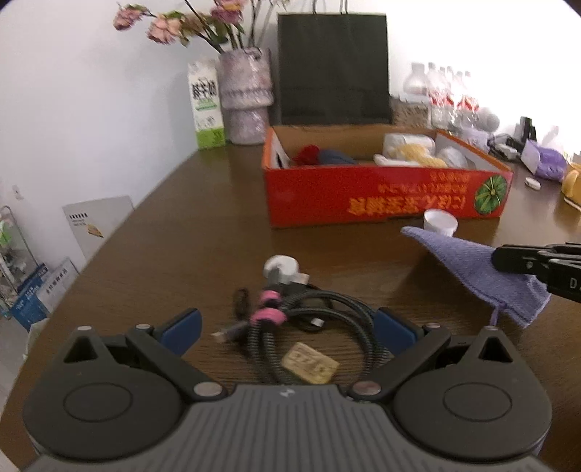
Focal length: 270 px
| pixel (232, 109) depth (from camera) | 0.568 m |
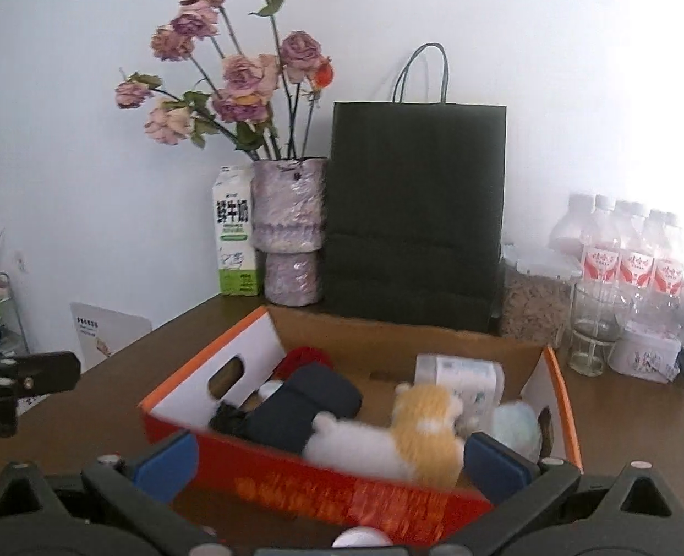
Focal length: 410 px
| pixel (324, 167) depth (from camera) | 0.622 m |
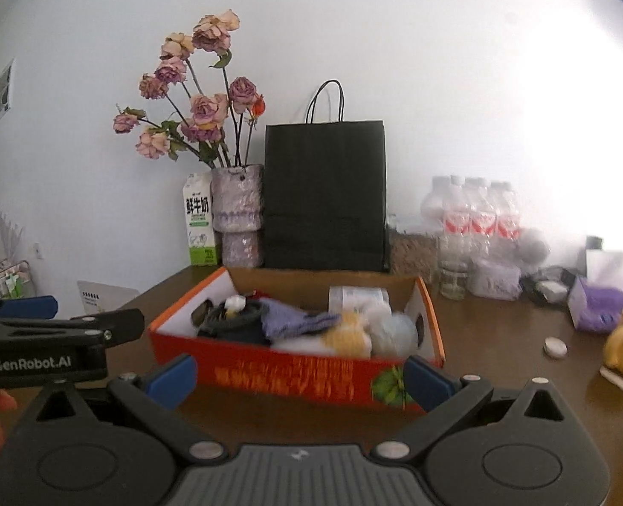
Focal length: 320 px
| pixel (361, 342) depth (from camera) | 0.332 m |
